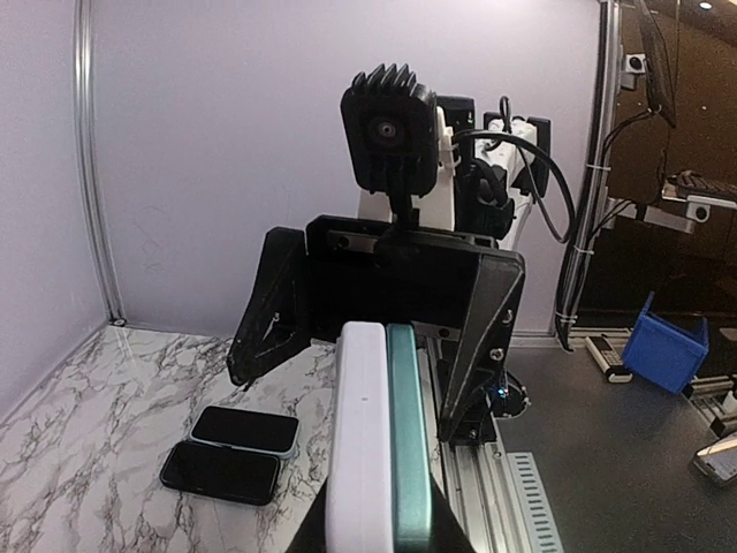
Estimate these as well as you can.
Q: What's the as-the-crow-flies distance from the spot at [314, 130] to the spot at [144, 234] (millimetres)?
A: My estimate is 429 mm.
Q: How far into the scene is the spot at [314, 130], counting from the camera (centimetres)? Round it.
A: Roughly 64 cm from the viewpoint.
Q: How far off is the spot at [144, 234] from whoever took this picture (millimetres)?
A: It's about 726 mm away.
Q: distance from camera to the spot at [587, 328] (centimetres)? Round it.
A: That's 76 cm.
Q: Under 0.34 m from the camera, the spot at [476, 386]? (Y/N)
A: Y
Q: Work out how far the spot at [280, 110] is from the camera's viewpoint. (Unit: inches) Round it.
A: I'd estimate 25 in.
